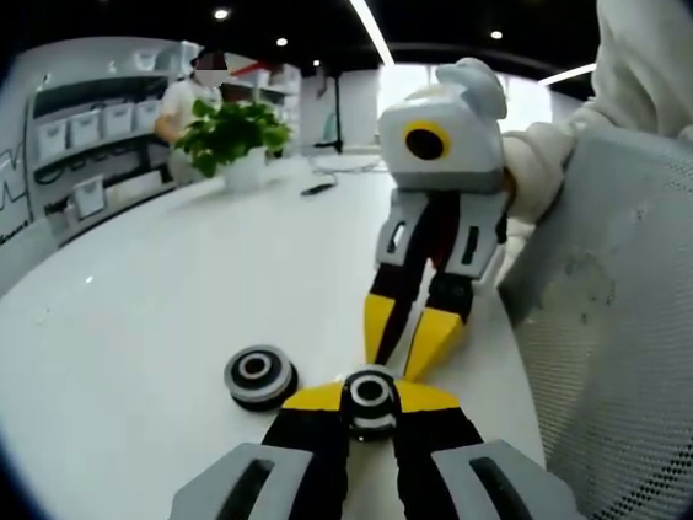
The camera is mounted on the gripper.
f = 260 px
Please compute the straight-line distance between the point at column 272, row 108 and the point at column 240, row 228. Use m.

Around 0.486 m.

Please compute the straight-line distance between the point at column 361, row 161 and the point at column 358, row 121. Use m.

Around 4.009 m.

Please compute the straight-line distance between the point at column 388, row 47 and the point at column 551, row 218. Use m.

Around 5.063 m.

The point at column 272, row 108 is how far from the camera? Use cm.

Around 68.2 cm.

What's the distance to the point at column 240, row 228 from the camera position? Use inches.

Around 16.6 in.

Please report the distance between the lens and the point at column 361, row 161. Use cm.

Around 128.1 cm.

